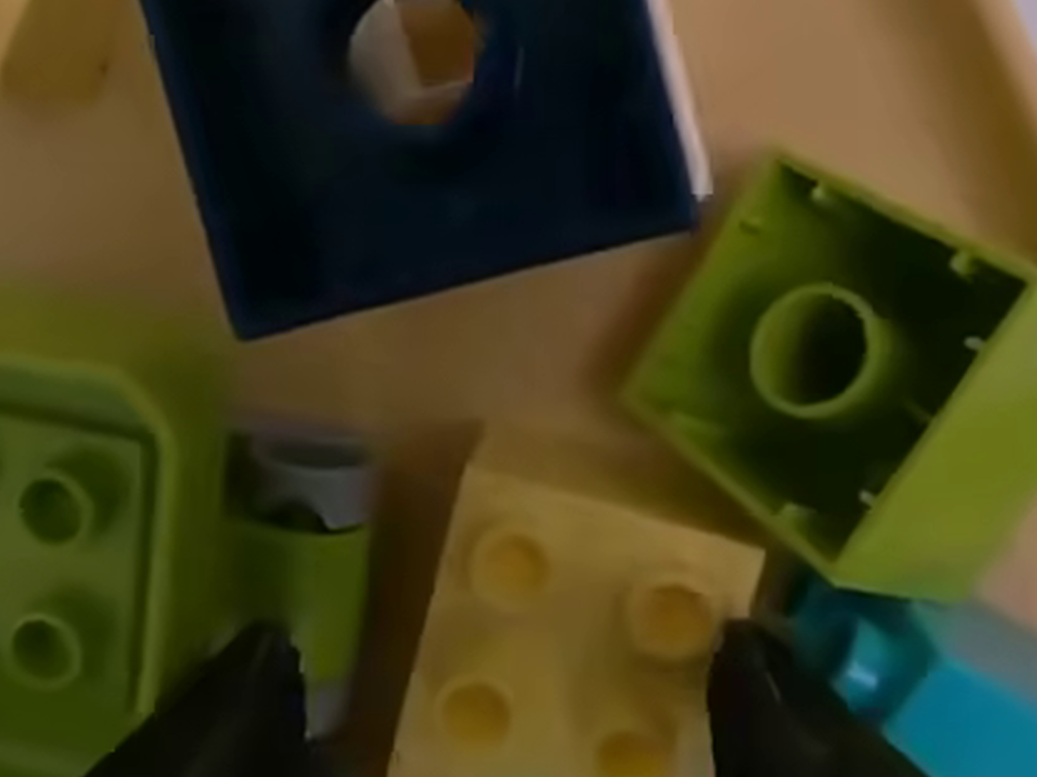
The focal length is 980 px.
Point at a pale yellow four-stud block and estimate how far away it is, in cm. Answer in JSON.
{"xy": [574, 651], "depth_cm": 10.3}
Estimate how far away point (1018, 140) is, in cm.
10.6
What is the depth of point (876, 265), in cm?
9.5
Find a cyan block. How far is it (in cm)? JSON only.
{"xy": [1023, 738], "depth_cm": 8.6}
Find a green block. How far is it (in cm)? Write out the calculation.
Location: (873, 364)
Edge pixels: (704, 255), (1029, 494)
Apparent span = √((1029 − 704)² + (494 − 255)²) = 403 px
Real span ≈ 4.0 cm
Distance = focal length × real span ÷ apparent span = 980 × 4.0 ÷ 403 = 9.7 cm
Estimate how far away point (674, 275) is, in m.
0.113
